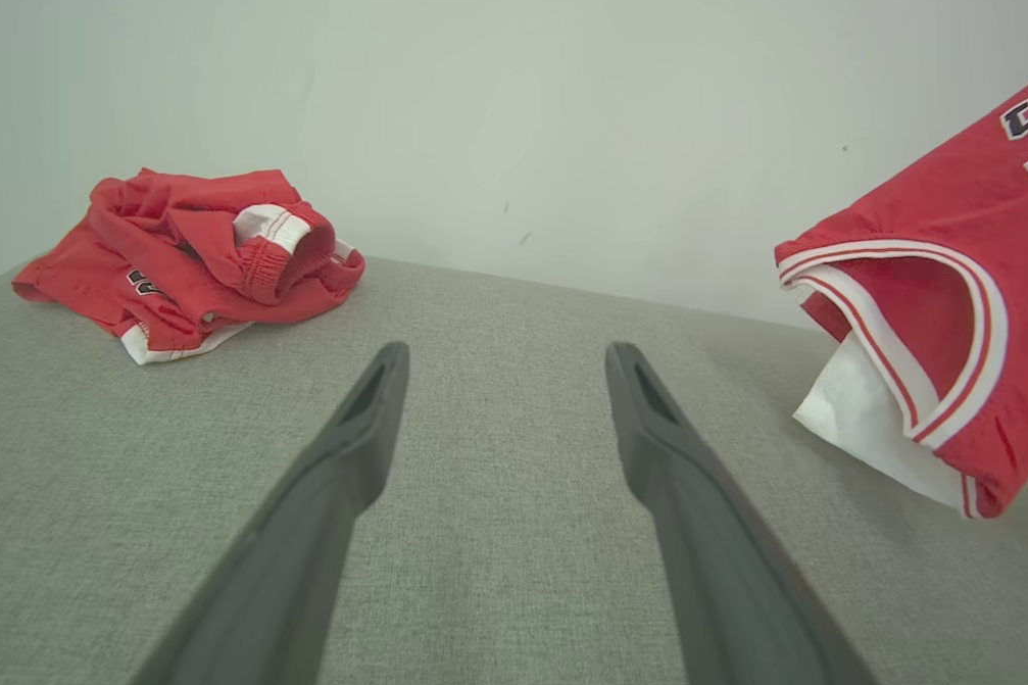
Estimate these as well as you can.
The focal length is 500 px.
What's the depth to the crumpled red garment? 28.0 centimetres.
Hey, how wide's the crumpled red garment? 11.4 centimetres.
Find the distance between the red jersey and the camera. 28.7 centimetres.
